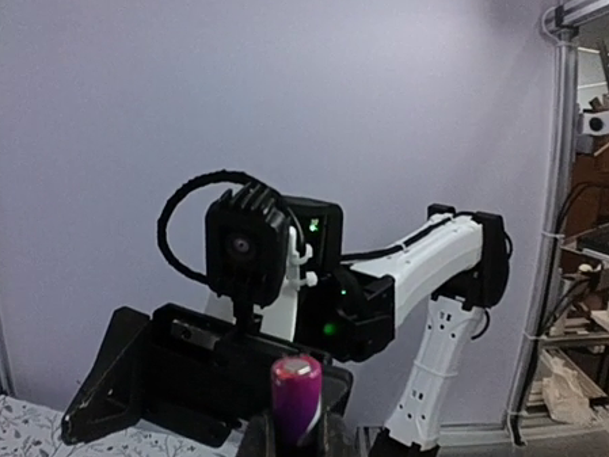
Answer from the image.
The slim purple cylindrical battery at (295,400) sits 8.8 cm from the camera.
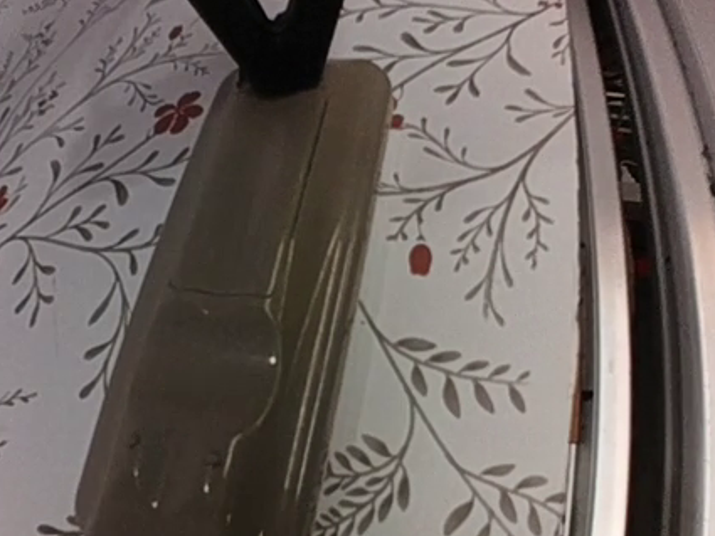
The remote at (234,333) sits 10.7 cm from the camera.
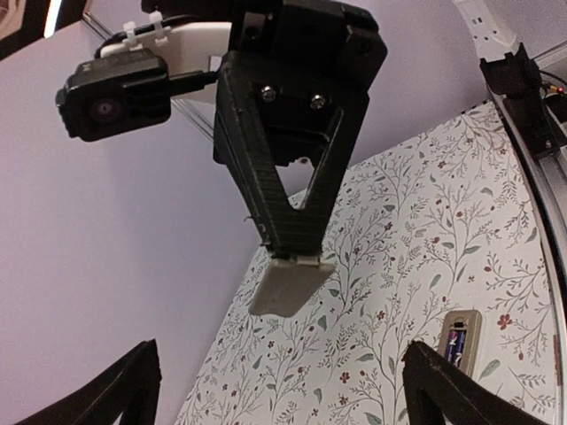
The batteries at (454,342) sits 27.8 cm from the camera.
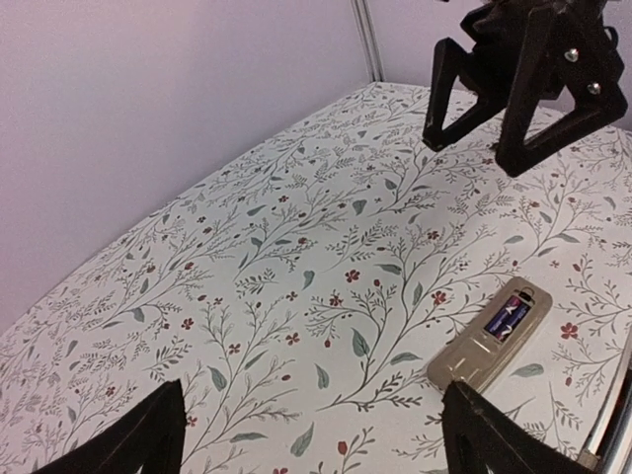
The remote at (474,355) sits 23.0 cm from the camera.
